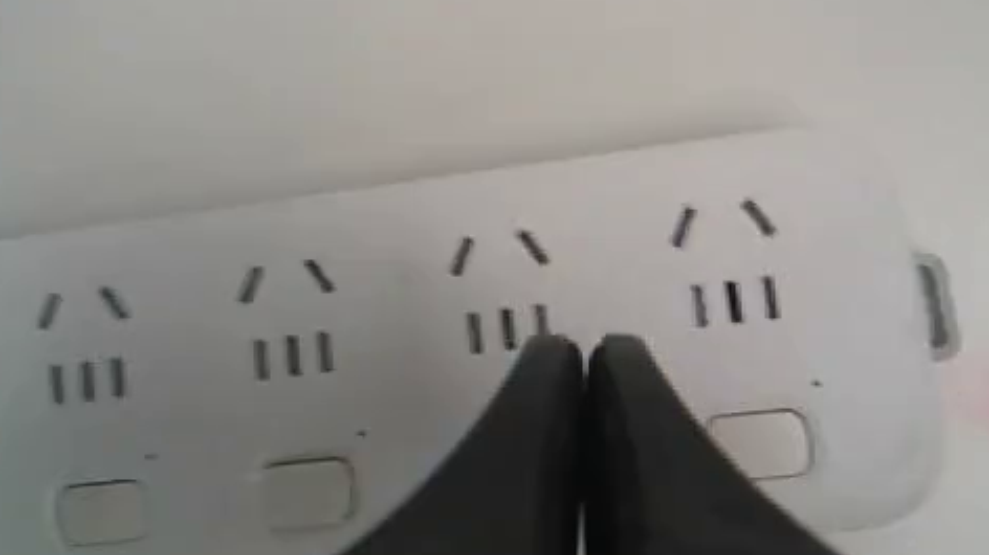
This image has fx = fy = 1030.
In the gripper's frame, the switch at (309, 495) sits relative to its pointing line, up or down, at 5 centimeters down.
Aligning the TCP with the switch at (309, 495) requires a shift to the left.
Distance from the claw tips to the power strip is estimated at 11 centimeters.
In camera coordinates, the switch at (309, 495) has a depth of 19 centimeters.
